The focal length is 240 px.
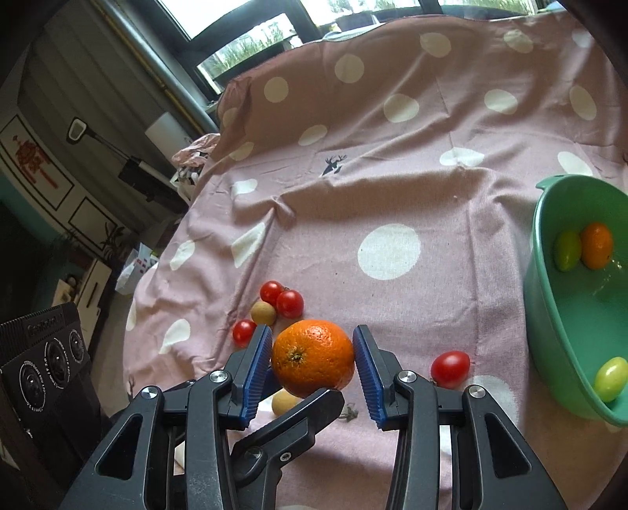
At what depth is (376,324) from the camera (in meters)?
0.209

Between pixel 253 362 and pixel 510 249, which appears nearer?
pixel 253 362

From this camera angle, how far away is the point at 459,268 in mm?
190

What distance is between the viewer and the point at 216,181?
53.1cm

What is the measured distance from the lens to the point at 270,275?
0.973ft

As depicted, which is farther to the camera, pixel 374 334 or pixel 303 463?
pixel 374 334

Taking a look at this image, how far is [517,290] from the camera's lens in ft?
0.436

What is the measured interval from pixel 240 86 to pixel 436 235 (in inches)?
23.66

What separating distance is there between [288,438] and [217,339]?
18.7 cm

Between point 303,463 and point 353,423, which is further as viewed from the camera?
point 353,423

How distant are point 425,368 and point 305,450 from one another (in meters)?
0.128

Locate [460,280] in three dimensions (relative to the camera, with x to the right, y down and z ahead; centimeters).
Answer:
(12.9, 1.0, 18.4)

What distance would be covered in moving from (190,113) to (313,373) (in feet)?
4.250

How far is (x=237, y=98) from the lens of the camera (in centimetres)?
50.0

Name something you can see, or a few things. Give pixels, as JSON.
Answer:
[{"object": "green bowl", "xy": [549, 314]}]

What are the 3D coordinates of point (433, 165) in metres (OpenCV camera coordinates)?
(0.158, -0.137, 0.271)

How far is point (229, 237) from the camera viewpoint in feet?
1.174

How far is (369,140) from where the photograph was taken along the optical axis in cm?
36.7
